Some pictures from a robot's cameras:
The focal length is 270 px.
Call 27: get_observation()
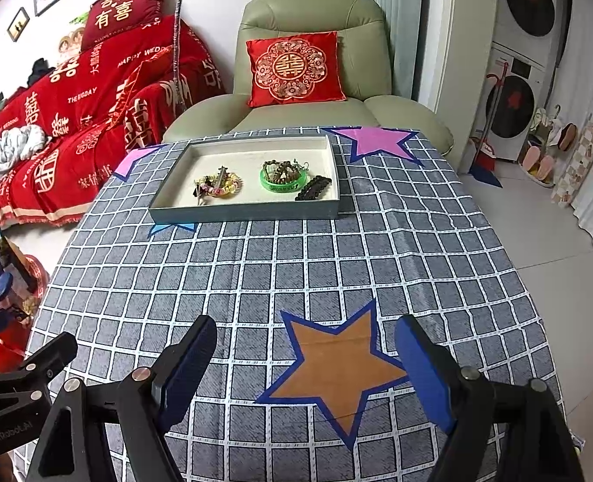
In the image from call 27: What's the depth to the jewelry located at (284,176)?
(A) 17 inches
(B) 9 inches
A
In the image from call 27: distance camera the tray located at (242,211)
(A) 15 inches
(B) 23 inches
A
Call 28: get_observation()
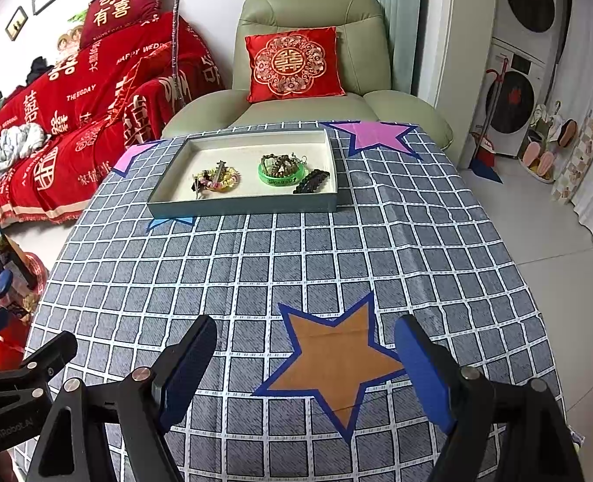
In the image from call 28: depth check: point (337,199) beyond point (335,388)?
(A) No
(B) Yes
B
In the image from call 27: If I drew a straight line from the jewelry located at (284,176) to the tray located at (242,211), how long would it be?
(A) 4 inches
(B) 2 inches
A
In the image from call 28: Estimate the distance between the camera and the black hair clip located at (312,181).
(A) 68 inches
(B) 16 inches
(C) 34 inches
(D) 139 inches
B
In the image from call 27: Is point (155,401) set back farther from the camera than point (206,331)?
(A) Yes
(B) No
B
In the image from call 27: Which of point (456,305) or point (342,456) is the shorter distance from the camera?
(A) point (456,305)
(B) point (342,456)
B
